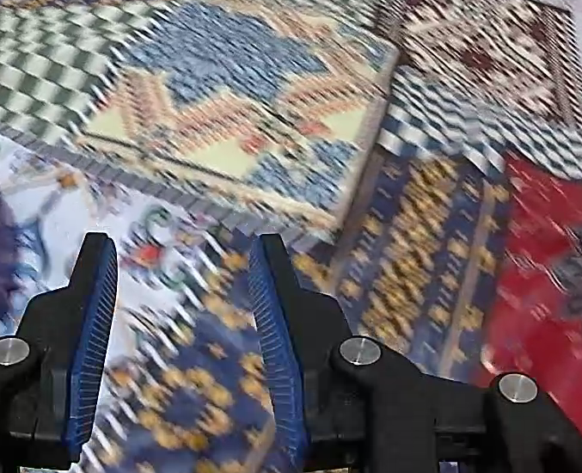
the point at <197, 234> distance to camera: 0.282 m
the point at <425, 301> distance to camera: 0.269 m
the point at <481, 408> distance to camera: 0.080 m
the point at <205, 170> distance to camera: 0.286 m
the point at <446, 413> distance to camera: 0.078 m
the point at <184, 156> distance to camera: 0.291 m
